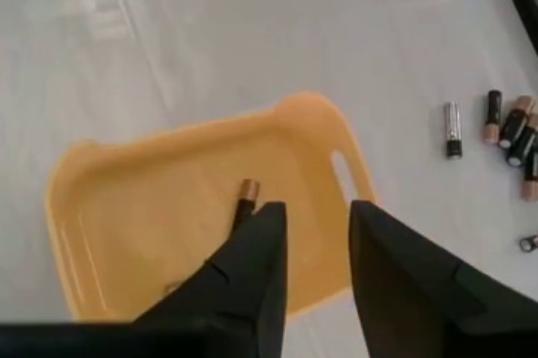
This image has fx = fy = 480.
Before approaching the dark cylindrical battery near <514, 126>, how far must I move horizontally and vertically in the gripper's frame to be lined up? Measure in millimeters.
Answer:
177 right, 58 down
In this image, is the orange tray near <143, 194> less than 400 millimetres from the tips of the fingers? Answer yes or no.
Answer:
Yes
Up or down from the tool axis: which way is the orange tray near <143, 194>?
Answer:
down
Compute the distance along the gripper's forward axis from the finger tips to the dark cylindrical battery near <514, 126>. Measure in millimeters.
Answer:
260
